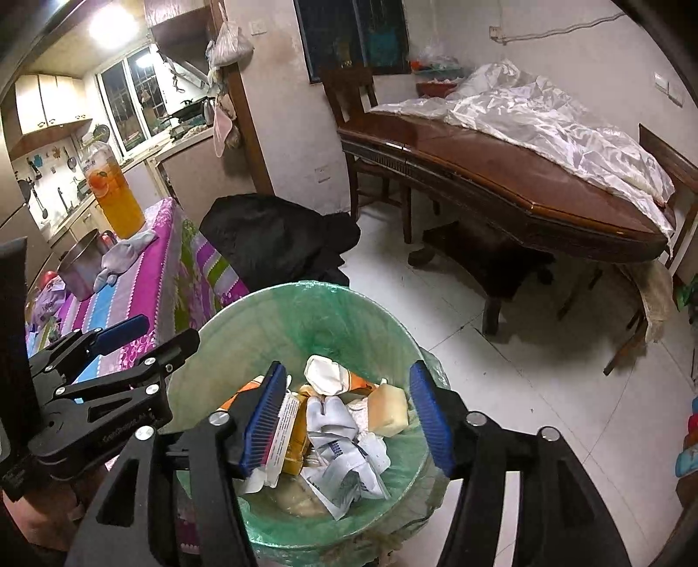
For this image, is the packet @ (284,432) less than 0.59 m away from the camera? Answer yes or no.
Yes
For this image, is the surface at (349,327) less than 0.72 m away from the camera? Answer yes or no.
Yes
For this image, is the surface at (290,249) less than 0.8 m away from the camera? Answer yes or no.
No
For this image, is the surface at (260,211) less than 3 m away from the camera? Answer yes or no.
Yes
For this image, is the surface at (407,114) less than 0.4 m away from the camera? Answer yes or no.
No
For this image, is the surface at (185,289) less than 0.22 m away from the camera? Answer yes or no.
No
